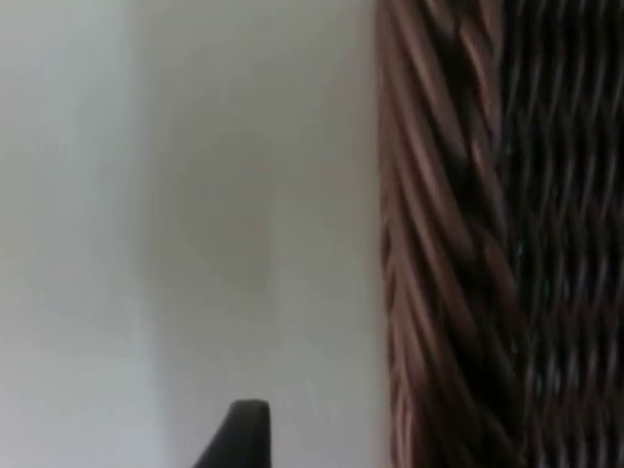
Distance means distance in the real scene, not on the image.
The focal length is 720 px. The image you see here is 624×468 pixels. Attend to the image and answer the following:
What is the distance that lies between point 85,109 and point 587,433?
147 millimetres

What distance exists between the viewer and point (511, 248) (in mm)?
177

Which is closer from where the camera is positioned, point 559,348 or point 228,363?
point 228,363

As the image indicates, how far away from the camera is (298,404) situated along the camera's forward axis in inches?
6.45

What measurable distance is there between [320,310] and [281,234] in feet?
0.065

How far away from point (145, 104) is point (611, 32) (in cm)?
11.4

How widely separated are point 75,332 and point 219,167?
45 mm

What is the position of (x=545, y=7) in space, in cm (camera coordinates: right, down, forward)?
(5.4, -5.3, 17.4)

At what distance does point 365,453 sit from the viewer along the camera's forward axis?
171mm

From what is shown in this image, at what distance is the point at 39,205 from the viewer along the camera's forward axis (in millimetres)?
142

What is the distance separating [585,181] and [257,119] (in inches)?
3.36

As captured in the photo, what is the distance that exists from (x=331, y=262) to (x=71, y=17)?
7.4cm

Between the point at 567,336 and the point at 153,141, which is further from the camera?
the point at 567,336

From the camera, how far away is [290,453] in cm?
16.4

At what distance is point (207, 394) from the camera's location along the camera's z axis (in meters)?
0.156

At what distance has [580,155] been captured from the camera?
0.599 ft

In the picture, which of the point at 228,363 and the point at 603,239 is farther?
the point at 603,239

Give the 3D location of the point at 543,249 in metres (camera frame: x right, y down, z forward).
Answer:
(0.057, 0.004, 0.181)

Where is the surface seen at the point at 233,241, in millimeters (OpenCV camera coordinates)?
(-17, 2, 156)

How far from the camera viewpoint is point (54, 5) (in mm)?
140

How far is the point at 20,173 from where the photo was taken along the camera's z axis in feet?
0.460
